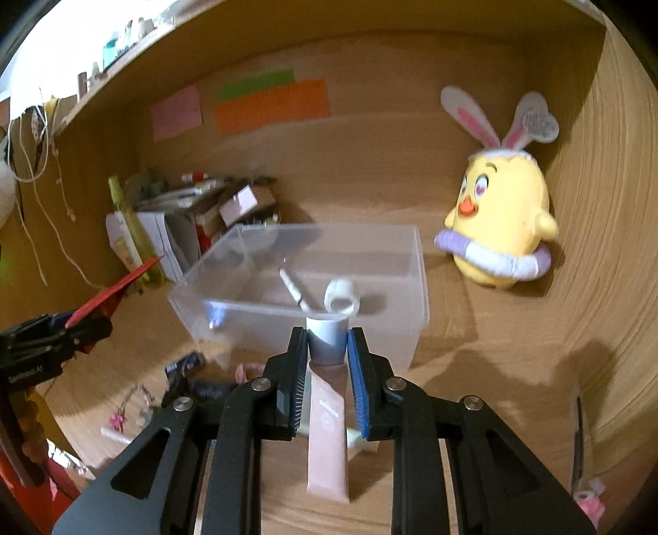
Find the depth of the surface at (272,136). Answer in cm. Roughly 37.4 centimetres from the viewpoint.
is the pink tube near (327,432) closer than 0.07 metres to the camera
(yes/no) no
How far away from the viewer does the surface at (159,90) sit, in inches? Roughly 12.7 inches.
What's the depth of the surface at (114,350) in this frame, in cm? That's 27.5 centimetres.
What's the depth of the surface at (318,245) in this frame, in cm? The camera is 34.3 centimetres from the surface at (318,245).
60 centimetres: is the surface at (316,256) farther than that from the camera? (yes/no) no
